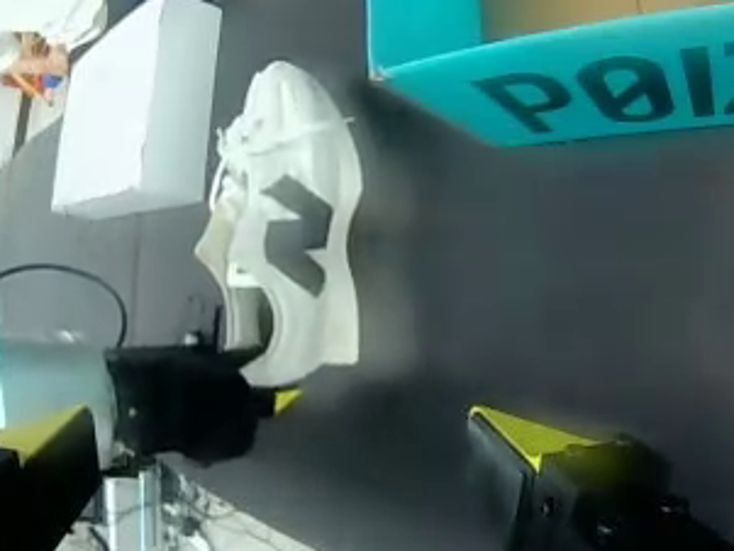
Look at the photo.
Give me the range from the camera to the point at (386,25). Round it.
29 cm
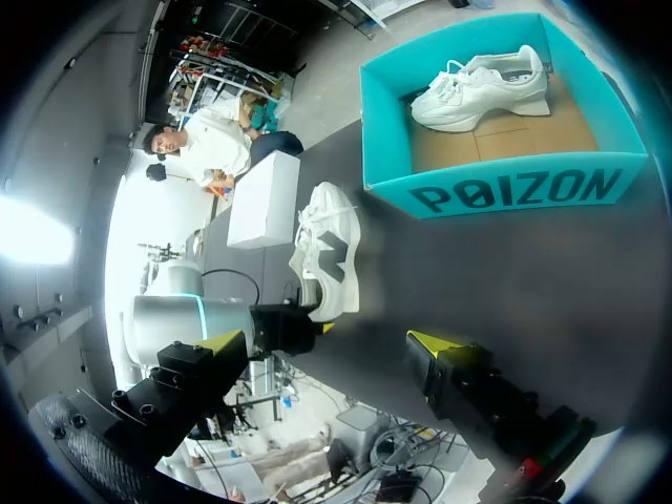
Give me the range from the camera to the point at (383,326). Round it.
41 cm
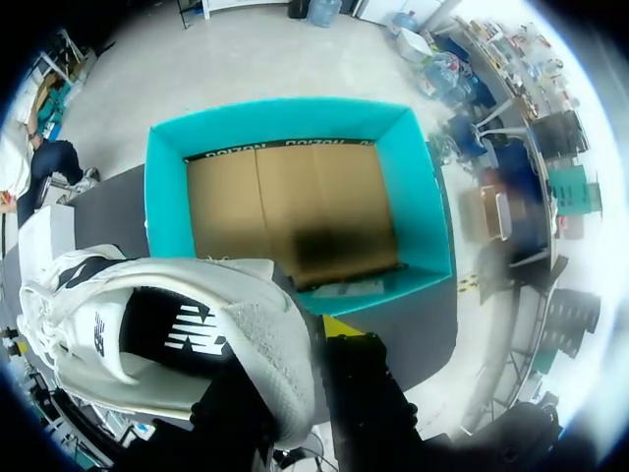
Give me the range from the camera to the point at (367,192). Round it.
40 cm
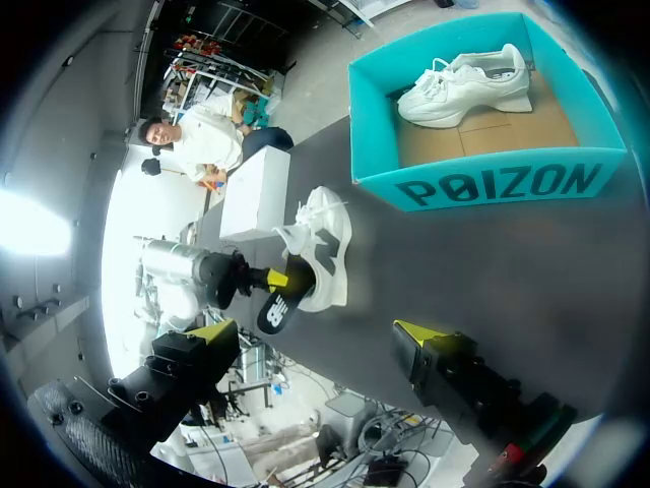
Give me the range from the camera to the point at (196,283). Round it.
42 cm
